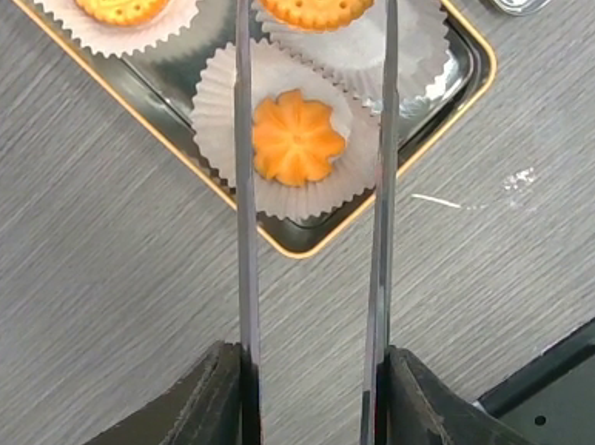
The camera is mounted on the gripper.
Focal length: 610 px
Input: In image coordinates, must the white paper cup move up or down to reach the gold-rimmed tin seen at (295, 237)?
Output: Down.
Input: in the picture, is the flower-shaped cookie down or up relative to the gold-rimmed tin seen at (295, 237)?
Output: Up.
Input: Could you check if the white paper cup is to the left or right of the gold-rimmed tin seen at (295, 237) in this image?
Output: Right.
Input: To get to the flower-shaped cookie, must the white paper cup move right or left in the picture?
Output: Left.
